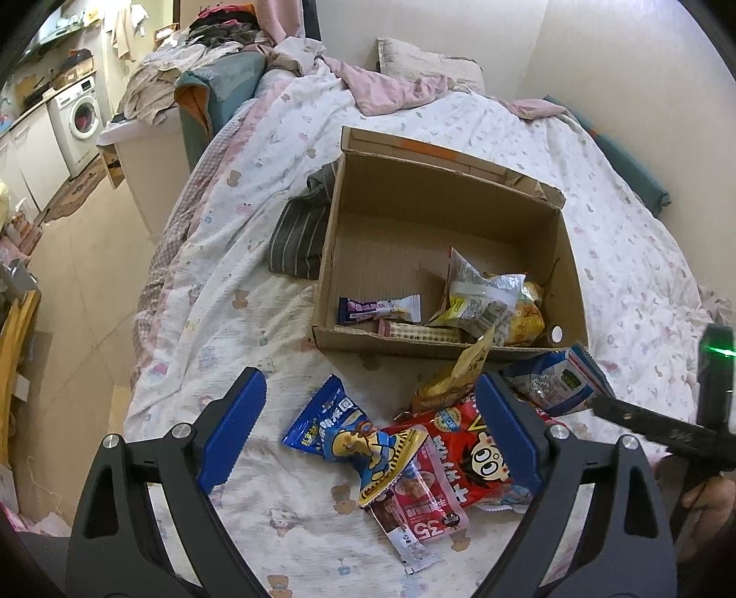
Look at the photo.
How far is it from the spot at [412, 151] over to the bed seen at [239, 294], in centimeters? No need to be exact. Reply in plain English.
Taking depth into account, the spot at [412, 151] and the bed seen at [239, 294] are 34 cm apart.
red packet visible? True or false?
true
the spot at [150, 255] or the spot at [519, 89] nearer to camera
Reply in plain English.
The spot at [150, 255] and the spot at [519, 89] differ in depth, and the closer of them is the spot at [150, 255].
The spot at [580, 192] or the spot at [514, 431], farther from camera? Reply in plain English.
When the spot at [580, 192] and the spot at [514, 431] are compared by camera distance, the farther is the spot at [580, 192].
